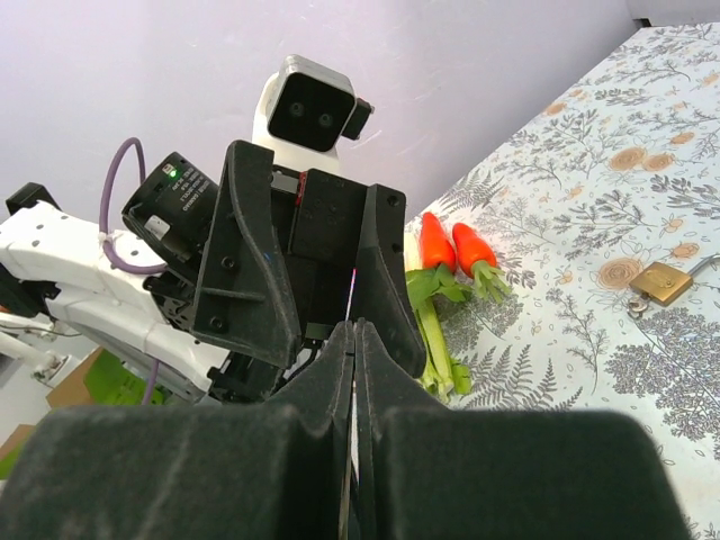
Could you estimate how far the brass padlock @ column 662, row 282 is from the camera?
=> ~375 millimeters
which of pixel column 583, row 234 and pixel column 21, row 68 does the camera see from farther away
=> Pixel column 21, row 68
How much extra depth does pixel column 144, row 57 have over pixel column 277, row 311?
=> ~457 millimeters
